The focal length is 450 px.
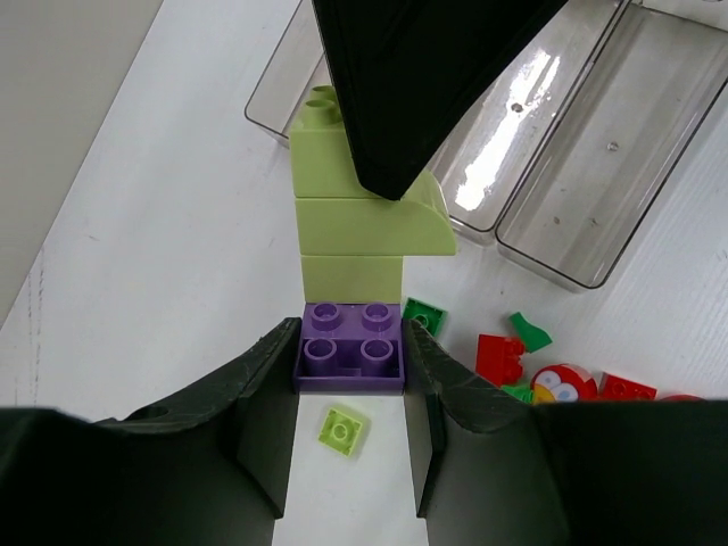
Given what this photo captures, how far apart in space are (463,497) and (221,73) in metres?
0.499

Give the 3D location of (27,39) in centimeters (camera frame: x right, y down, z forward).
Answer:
(-31.2, -22.1, 40.6)

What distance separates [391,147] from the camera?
0.364 feet

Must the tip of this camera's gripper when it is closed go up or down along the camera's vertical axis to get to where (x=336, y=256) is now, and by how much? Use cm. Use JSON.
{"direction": "up", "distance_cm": 2.3}

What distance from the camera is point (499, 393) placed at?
84 mm

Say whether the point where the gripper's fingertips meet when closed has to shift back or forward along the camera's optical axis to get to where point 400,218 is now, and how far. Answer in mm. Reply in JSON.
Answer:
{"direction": "back", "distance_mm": 21}

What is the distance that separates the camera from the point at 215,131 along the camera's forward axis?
0.457 metres

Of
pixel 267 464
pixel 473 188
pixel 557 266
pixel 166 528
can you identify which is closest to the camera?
pixel 166 528

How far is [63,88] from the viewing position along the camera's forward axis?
0.451m

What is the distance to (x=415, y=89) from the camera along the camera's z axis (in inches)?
4.01

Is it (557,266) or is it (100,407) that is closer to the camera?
(557,266)

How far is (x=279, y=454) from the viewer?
111 millimetres

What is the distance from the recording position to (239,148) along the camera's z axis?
1.465 feet

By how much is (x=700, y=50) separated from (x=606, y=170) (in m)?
0.109

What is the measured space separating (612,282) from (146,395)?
44.6cm

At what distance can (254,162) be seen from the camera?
44.0 centimetres

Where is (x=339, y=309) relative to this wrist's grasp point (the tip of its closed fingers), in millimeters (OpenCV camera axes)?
(-3, -7, -10)

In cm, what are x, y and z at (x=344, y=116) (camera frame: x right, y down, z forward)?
(-0.6, -3.9, 10.6)

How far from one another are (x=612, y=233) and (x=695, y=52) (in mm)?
149

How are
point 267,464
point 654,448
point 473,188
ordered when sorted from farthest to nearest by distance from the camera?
1. point 473,188
2. point 267,464
3. point 654,448

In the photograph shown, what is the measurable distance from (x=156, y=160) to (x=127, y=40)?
0.454 ft

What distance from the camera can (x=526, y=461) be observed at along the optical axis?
42 millimetres

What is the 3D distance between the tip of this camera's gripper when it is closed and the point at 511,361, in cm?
19.6

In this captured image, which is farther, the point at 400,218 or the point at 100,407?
the point at 100,407

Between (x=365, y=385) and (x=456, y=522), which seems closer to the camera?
(x=456, y=522)

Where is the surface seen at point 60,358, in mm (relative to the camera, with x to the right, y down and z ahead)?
(-343, 89, 493)

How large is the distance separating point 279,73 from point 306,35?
4.5 cm
